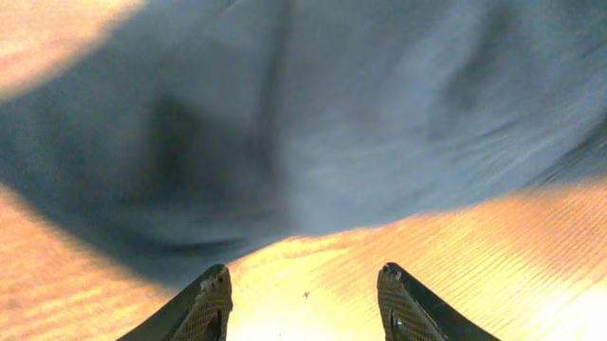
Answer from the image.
### In this image, which is closer: the surface at x=253, y=88 or the surface at x=82, y=188? Return JSON.
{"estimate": "surface at x=82, y=188"}

### So how far away from us is the surface at x=400, y=62 in this picture in metres? Return JSON.
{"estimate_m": 0.368}

### The surface at x=57, y=174 — depth in metres? Return JSON.
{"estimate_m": 0.249}

### camera distance: the surface at x=97, y=170 less than the surface at x=513, y=148? Return JSON.
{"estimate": true}

